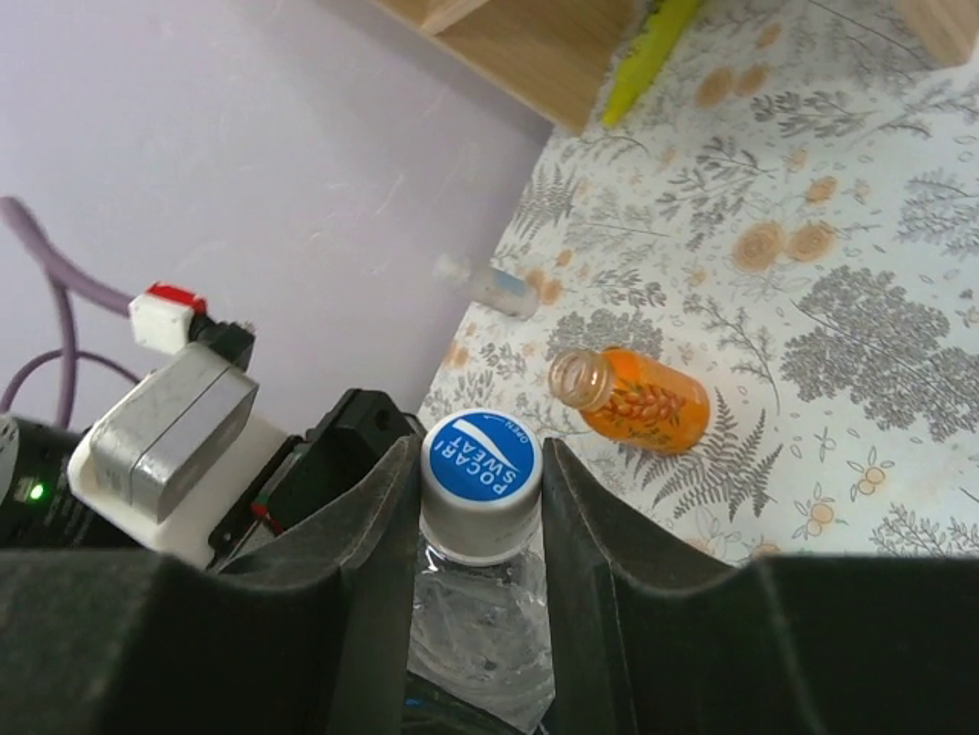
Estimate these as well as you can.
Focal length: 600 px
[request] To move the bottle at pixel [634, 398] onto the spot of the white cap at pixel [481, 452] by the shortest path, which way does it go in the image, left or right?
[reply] left
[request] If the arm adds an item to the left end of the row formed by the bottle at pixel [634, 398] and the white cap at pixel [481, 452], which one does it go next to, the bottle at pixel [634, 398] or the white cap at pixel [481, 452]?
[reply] the white cap
